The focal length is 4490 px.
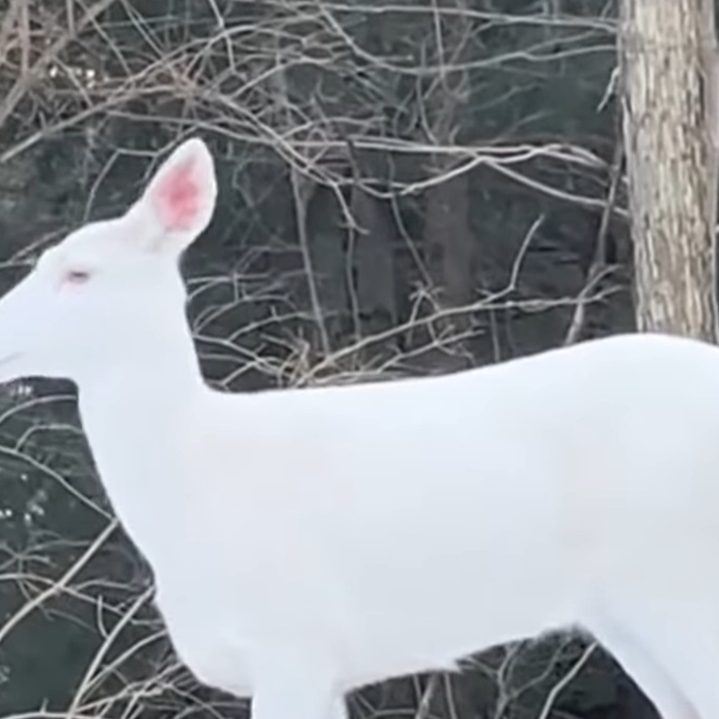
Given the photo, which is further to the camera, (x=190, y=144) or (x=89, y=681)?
(x=89, y=681)

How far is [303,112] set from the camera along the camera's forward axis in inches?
446

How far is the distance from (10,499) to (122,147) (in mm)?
980

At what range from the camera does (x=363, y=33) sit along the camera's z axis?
1211 centimetres

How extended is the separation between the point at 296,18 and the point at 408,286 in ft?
8.24

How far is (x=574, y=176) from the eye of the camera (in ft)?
41.6

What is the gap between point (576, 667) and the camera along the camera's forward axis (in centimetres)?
1170

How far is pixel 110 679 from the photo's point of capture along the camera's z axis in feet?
37.1

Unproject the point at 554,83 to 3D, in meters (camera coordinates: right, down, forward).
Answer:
(0.53, -0.75, 12.29)

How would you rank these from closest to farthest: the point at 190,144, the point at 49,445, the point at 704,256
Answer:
1. the point at 190,144
2. the point at 704,256
3. the point at 49,445

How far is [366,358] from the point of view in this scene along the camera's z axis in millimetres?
11253

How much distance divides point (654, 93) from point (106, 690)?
9.88 feet

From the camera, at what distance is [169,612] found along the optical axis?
4178 mm

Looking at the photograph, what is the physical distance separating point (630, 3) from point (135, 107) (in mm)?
2717

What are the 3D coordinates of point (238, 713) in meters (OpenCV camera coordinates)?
(-0.31, 0.91, 11.55)

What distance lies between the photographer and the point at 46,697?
1178cm

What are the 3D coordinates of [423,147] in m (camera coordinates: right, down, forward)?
(0.14, -0.46, 9.75)

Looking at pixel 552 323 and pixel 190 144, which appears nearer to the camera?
pixel 190 144

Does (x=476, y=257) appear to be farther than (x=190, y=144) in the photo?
Yes

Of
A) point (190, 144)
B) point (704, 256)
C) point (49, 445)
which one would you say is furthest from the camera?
point (49, 445)

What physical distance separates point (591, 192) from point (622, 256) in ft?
1.43

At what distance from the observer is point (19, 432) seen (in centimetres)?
1154

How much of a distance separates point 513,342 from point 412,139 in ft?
2.49
